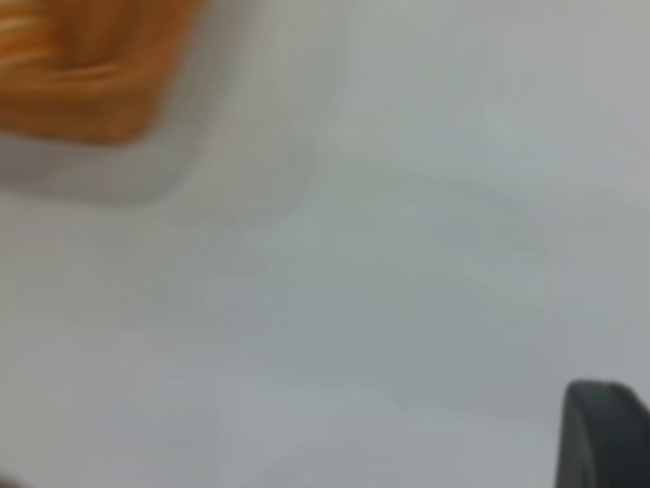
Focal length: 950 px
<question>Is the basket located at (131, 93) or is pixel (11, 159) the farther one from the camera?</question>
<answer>Pixel (11, 159).</answer>
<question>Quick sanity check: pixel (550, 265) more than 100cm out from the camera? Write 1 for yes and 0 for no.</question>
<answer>0</answer>
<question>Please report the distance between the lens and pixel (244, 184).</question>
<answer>49.7cm.</answer>
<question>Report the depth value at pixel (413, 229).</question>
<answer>48.8cm.</answer>
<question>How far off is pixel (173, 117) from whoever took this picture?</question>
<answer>51.7cm.</answer>
